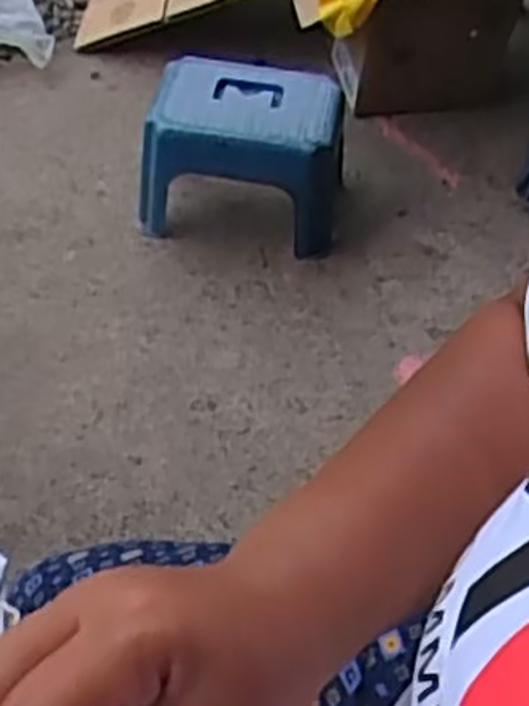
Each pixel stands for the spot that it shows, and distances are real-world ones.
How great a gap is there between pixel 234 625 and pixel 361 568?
7.0 centimetres

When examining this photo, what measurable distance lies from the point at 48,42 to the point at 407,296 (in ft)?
2.62

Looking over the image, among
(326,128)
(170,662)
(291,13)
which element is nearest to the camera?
(170,662)

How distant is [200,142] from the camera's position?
136.0cm

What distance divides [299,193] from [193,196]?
0.769 ft

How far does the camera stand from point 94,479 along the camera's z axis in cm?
121.5

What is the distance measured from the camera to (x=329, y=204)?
149.1 centimetres

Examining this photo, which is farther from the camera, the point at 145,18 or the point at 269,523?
the point at 145,18

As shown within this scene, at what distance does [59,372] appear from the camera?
4.323ft

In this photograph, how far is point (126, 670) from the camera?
9.44 inches

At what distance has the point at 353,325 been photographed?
1.41 meters

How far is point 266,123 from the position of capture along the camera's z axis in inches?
54.67

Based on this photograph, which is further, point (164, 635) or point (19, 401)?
point (19, 401)

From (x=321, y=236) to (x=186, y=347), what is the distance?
0.28 meters

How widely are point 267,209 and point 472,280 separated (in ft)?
1.12

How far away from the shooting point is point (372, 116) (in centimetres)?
166.8

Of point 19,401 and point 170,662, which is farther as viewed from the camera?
point 19,401

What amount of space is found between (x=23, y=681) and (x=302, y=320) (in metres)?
1.18

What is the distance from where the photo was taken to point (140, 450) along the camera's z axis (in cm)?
124.2

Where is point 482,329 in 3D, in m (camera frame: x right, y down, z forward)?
(0.088, -0.009, 0.406)

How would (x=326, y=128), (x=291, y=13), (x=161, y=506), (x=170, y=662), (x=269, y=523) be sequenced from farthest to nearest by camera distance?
(x=291, y=13)
(x=326, y=128)
(x=161, y=506)
(x=269, y=523)
(x=170, y=662)

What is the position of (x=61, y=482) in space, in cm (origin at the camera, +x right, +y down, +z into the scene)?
(-25.4, 16.2, 120.8)

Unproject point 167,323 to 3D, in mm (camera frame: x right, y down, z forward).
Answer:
(-138, -40, 1395)
